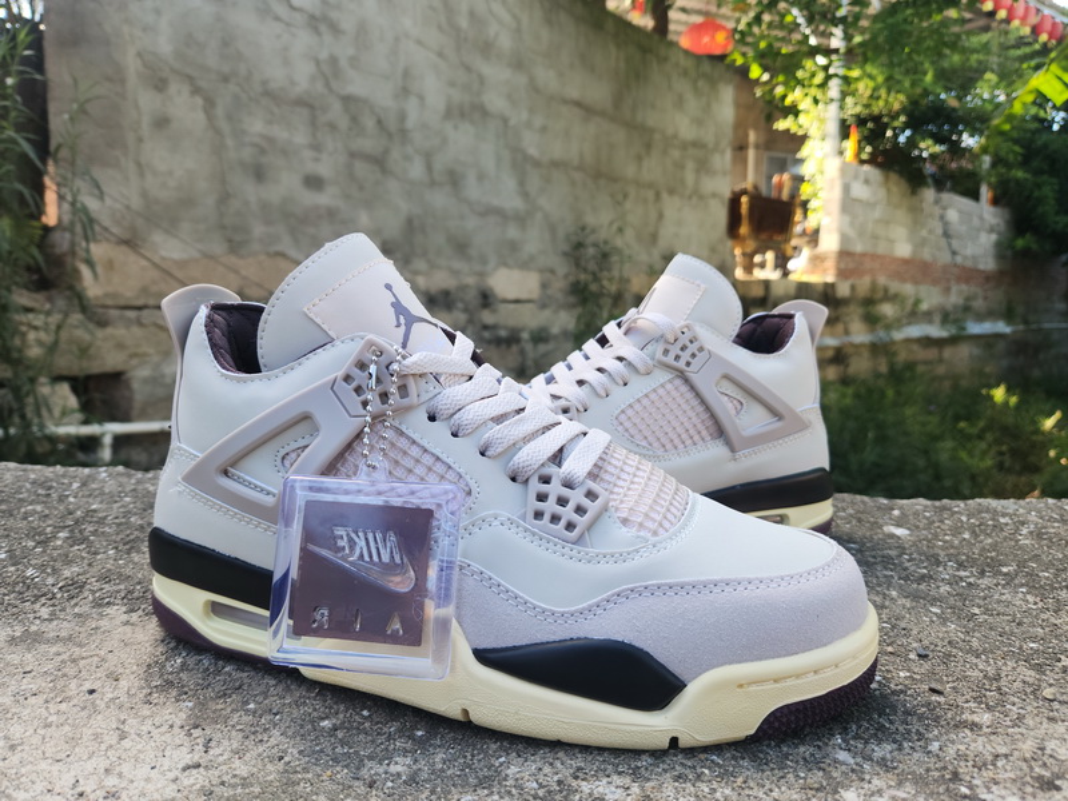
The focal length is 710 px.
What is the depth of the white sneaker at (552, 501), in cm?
28.0
